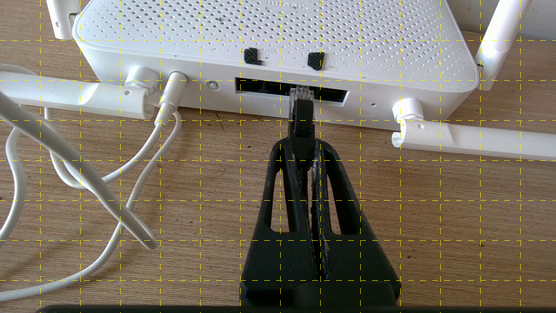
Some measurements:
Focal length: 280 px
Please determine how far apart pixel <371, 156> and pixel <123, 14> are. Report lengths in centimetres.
14.3 centimeters

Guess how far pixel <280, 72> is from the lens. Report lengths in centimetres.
12.8 centimeters

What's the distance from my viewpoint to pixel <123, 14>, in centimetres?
13.7 centimeters

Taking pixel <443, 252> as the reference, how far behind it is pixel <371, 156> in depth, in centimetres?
2.3 centimeters

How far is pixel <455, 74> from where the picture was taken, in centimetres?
13.7 centimeters

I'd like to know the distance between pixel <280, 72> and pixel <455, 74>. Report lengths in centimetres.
8.6 centimeters

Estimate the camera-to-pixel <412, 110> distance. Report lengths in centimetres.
13.3 centimeters

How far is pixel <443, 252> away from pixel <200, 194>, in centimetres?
11.3 centimeters

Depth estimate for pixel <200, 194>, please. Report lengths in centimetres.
13.0 centimeters

